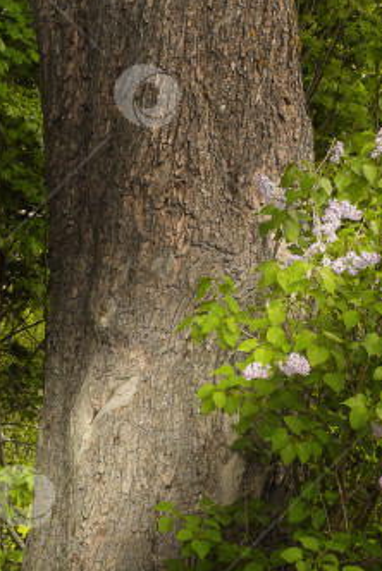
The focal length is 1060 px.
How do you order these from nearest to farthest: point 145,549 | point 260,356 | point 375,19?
1. point 260,356
2. point 145,549
3. point 375,19

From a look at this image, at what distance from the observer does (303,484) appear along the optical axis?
3.83m

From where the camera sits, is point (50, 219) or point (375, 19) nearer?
point (50, 219)

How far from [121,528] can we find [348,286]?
1.36 meters

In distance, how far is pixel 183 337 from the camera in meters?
4.15

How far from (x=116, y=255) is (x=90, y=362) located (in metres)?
0.44

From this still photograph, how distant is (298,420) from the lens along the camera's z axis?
3.30m

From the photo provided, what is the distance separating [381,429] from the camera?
3224 millimetres

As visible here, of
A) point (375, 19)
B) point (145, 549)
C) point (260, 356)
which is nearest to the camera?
point (260, 356)

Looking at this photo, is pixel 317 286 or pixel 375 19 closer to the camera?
pixel 317 286

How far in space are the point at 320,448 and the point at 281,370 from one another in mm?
274

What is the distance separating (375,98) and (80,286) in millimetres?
4057

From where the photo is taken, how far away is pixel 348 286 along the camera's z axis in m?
3.41

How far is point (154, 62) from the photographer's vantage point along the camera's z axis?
4274 mm

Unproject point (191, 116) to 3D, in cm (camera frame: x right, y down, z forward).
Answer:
(0, -66, 424)

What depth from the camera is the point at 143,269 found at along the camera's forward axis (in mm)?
4184

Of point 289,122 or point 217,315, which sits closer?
point 217,315

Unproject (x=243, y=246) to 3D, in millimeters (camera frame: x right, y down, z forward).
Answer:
(207, -151, 4269)

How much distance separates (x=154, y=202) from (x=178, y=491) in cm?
113

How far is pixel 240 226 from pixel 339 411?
1.12m

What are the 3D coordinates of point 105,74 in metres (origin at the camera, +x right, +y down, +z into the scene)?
(-0.35, -0.85, 4.38)

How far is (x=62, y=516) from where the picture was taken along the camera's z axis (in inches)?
165

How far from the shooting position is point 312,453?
3.28m
